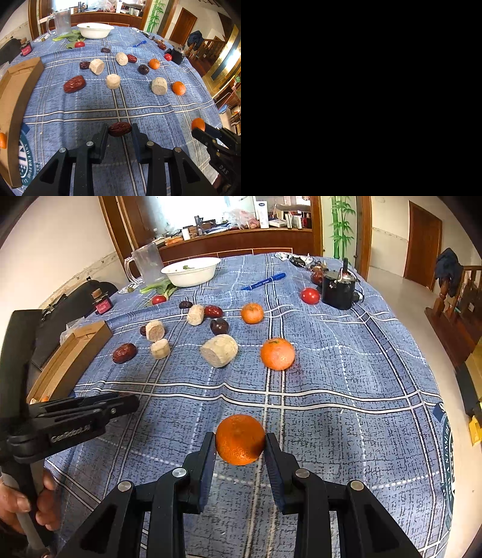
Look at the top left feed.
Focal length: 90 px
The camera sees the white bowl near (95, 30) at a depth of 0.246 meters.
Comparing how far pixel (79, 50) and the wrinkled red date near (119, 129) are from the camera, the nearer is the wrinkled red date near (119, 129).
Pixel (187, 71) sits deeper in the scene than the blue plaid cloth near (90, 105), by 0.131 meters.
